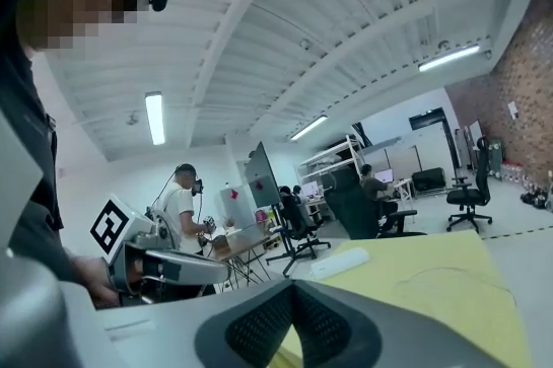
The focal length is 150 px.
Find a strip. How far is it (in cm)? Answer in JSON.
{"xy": [339, 262], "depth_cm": 54.5}
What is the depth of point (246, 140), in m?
3.60
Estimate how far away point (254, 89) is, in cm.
215.6
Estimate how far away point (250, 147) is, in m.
3.64
